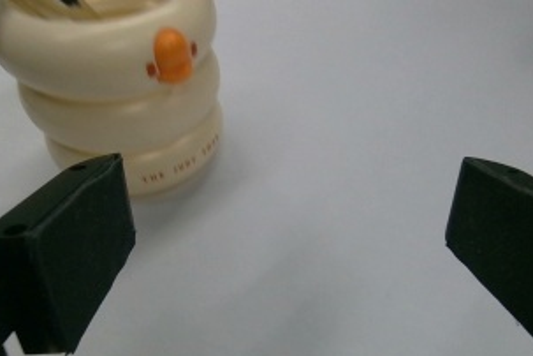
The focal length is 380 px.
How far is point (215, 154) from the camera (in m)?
0.248
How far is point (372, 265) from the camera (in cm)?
20.3
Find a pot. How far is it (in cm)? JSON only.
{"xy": [108, 97], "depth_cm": 16.0}
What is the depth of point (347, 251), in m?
0.208
